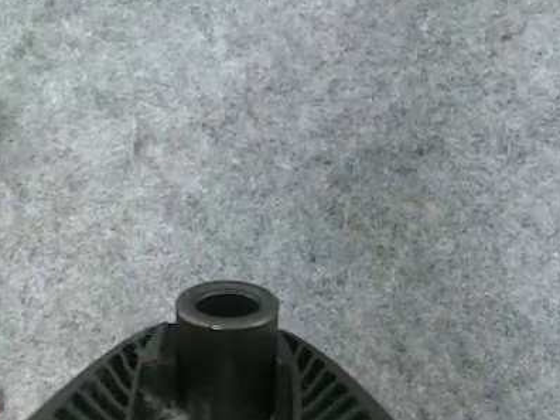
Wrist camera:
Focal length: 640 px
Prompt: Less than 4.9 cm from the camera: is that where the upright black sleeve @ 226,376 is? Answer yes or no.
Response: no

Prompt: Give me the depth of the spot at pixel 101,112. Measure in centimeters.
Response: Depth: 26.1 cm.

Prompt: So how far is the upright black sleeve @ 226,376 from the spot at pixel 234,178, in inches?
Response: The distance is about 5.4 in.

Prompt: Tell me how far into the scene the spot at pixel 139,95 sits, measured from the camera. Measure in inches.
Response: 10.3 in, roughly.

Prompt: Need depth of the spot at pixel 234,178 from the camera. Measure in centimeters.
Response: Approximately 24.9 cm.

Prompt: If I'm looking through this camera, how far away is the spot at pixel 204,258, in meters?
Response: Approximately 0.242 m.

